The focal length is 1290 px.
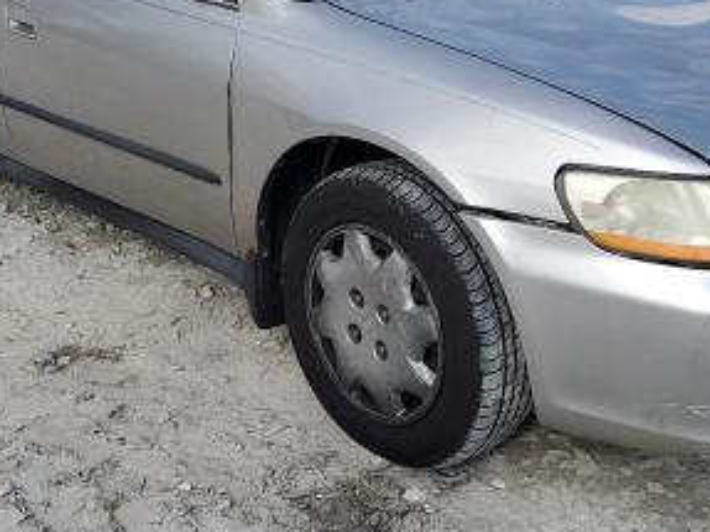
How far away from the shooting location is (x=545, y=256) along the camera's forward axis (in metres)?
2.42

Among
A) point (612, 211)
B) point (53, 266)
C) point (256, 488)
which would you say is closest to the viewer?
point (612, 211)

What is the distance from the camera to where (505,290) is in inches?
98.7

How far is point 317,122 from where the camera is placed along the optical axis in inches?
111

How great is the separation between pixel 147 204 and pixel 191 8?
592 mm

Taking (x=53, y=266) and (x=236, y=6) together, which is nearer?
(x=236, y=6)

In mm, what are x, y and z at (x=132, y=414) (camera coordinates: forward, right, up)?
(3192, -543, -359)

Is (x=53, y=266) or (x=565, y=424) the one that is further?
(x=53, y=266)

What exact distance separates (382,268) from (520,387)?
0.38 m

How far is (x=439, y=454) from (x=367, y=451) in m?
0.26

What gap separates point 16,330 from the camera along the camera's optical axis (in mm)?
3679

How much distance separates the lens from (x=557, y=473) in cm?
287

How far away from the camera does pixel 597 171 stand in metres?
2.36

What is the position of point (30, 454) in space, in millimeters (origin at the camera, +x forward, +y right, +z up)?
(3015, -745, -429)

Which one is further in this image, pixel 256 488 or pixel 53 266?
pixel 53 266

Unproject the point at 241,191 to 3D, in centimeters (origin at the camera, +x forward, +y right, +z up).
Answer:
(309, -27, 18)

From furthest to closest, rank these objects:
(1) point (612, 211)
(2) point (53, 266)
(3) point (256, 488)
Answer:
(2) point (53, 266) → (3) point (256, 488) → (1) point (612, 211)

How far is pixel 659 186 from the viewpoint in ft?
7.63

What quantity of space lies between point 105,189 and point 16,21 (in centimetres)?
59

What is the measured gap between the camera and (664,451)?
2.49 m

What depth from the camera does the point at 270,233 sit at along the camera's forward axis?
3104mm

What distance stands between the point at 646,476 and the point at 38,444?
139cm

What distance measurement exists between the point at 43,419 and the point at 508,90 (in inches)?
56.6
